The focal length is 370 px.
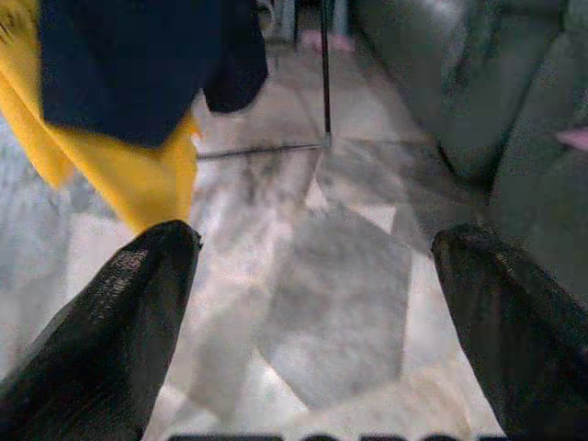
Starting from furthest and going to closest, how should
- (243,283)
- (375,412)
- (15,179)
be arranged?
(15,179)
(243,283)
(375,412)

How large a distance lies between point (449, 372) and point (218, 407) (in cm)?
43.2

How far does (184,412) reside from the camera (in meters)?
0.661

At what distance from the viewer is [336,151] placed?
107.3 centimetres

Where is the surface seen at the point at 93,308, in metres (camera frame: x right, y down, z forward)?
(-0.034, 0.015, 0.061)

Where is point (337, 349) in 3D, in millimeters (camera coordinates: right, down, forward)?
(82, 260, 721)

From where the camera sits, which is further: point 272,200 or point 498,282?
point 272,200

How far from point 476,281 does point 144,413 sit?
0.073 meters

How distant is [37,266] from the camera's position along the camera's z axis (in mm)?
854

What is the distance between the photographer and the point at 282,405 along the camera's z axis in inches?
26.06

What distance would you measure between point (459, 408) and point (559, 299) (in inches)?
28.13

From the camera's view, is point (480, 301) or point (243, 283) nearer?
point (480, 301)

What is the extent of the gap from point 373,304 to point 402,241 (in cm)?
18.1

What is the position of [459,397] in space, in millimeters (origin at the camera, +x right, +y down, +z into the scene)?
(295, 326, 662)

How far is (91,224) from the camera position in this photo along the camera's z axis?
0.924m

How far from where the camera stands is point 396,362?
70.3cm

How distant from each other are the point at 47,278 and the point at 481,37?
109.2 centimetres

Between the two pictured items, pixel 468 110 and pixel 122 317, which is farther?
pixel 468 110

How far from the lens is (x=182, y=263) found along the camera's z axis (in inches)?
3.45

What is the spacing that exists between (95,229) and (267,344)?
0.529m

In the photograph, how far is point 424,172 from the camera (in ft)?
3.300

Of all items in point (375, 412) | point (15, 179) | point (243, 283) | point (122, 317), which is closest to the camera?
point (122, 317)

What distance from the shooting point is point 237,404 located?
2.182ft
